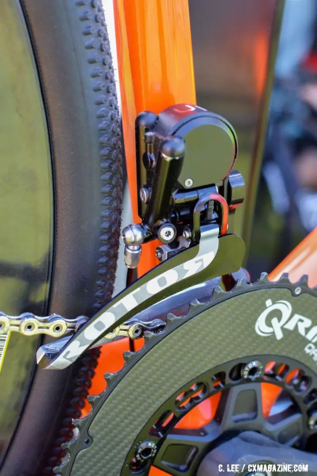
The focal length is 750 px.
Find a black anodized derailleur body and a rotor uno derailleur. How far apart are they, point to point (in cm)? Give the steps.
Black anodized derailleur body: pixel (184, 166), depth ≈ 34.4 cm
Rotor uno derailleur: pixel (174, 218), depth ≈ 36.0 cm
Difference in the image plane ≈ 2.4 cm
Depth difference = 36.0 - 34.4 = 1.6 cm
Distance = sqrt(difference in the image plane^2 + depth difference^2) = sqrt(2.4^2 + 1.6^2) = 2.9 cm
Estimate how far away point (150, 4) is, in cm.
36.2
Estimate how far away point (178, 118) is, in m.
0.349
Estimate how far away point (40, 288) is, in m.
0.380
